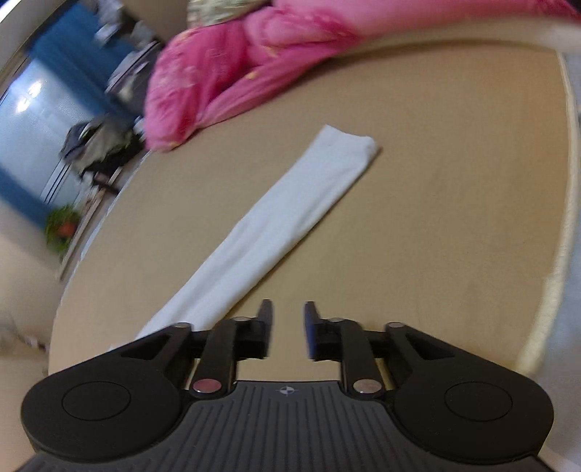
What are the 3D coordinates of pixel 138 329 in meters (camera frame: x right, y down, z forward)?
(-0.257, 0.147, 0.400)

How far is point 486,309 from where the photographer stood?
0.466 ft

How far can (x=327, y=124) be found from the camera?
0.371 metres

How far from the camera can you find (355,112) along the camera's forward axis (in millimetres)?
350

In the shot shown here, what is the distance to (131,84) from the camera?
145.3cm

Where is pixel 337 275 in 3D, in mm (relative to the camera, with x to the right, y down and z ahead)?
(41, 28, 232)

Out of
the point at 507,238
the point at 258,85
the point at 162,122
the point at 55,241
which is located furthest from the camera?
the point at 55,241

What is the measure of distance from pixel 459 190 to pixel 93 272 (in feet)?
3.603

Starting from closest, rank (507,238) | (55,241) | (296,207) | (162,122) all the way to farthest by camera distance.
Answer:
1. (507,238)
2. (296,207)
3. (162,122)
4. (55,241)

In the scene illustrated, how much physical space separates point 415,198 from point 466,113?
12.9 cm

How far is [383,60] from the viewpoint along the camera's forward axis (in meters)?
0.387

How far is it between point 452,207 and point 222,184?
0.382 meters

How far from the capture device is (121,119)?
178.5cm

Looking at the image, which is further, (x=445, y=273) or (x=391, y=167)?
(x=391, y=167)

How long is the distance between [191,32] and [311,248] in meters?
0.973

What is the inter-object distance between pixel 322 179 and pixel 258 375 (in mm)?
219

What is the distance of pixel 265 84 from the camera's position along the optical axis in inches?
22.19

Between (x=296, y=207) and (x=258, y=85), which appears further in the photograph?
(x=258, y=85)

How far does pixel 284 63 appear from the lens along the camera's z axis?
512mm

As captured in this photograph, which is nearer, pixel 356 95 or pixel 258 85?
pixel 356 95

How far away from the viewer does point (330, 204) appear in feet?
0.912

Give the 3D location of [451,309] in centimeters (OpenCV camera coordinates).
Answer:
(11.0, 4.4, 15.8)

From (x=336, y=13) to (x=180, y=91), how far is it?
54.8 centimetres
